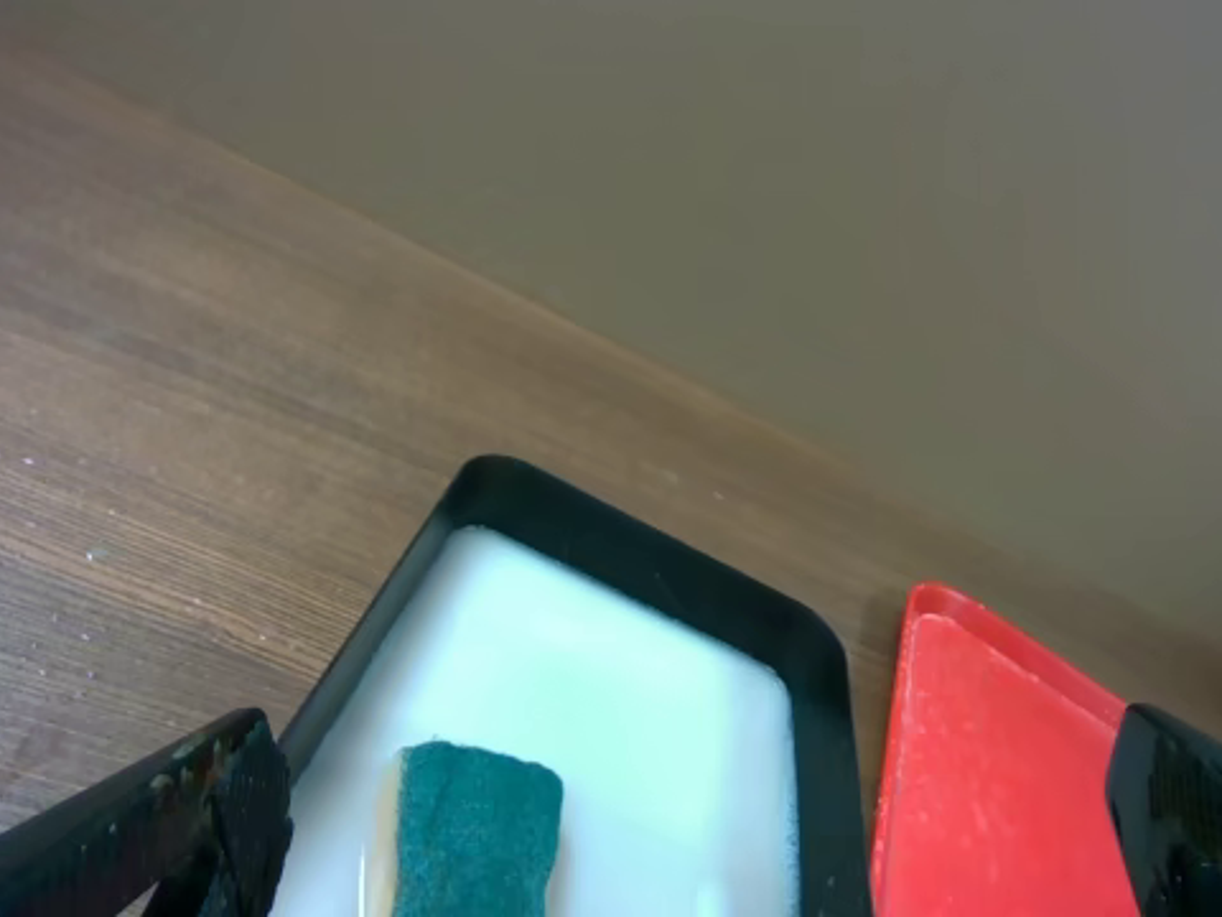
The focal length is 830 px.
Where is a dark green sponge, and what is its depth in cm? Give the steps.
Pixel: (479, 801)
Opposite edges: (397, 828), (557, 835)
Apparent span = sqrt((557 - 397)^2 + (835 - 828)^2) = 160 px
True span: about 4.6 cm
Depth = focal length * true span / apparent span = 830 * 4.6 / 160 = 23.9 cm
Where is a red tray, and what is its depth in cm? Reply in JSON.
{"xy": [994, 839], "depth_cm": 38.3}
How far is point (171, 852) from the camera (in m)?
0.076
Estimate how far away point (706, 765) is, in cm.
32.4
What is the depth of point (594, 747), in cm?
30.4
